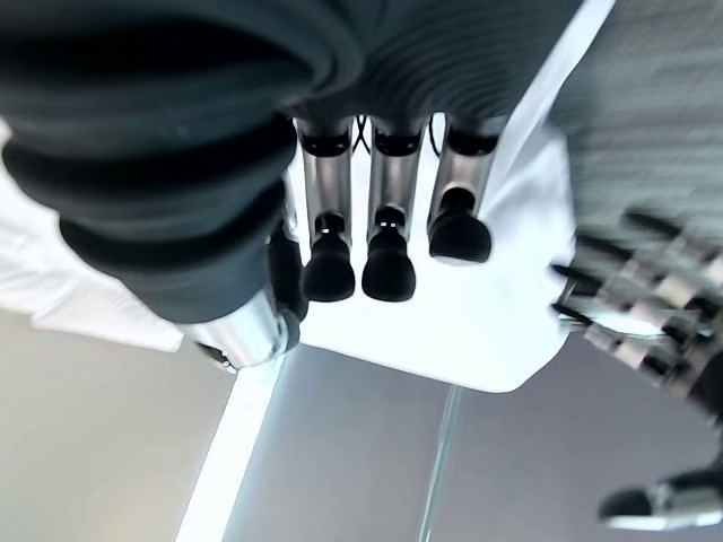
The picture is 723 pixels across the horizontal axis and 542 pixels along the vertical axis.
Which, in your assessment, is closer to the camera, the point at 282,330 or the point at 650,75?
the point at 282,330

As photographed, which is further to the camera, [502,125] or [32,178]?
[502,125]

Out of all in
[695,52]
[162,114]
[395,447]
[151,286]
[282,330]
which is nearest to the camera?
[162,114]

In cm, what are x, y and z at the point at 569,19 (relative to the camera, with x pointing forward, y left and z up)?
(6.3, -4.0, 4.7)

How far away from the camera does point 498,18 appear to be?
0.060 meters

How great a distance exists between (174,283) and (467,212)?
8.3 cm

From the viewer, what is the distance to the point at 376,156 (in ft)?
0.363

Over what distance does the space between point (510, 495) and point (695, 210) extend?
856 millimetres

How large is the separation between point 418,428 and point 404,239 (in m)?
0.995

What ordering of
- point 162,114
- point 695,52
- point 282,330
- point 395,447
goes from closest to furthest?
point 162,114 → point 282,330 → point 695,52 → point 395,447

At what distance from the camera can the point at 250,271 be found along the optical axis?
0.077 m

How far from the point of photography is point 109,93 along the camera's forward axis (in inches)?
1.68

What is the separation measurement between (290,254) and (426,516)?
3.405 ft

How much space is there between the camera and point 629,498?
25.8cm

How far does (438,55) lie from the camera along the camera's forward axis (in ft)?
0.221

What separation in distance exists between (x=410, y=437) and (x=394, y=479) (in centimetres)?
11.7

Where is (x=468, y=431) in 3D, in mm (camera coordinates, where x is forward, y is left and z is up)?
(1004, -347, -404)

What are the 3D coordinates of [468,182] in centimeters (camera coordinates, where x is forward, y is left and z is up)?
(10.5, -3.6, 3.1)

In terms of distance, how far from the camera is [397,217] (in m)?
0.124

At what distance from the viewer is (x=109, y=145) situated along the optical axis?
0.049 meters

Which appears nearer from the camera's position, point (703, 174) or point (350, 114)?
point (350, 114)

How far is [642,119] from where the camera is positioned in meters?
0.252
